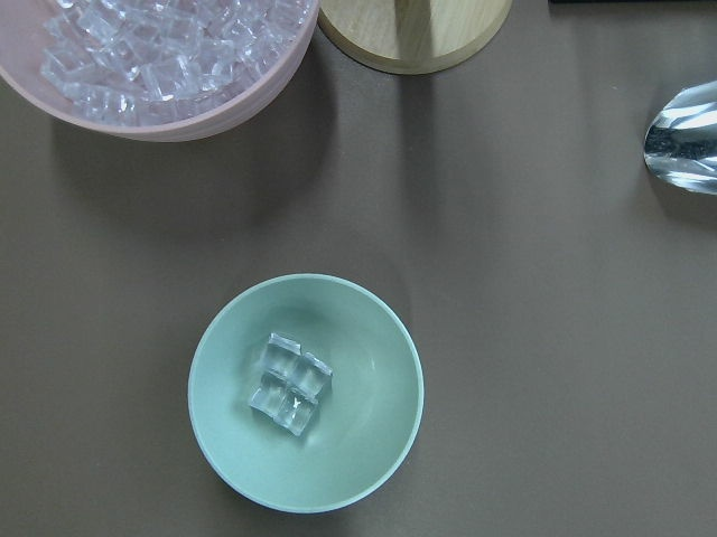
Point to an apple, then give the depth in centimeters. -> This photo doesn't show any apple.
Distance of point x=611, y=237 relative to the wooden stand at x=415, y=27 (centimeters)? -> Between the wooden stand at x=415, y=27 and point x=611, y=237, the distance is 20.1 centimeters.
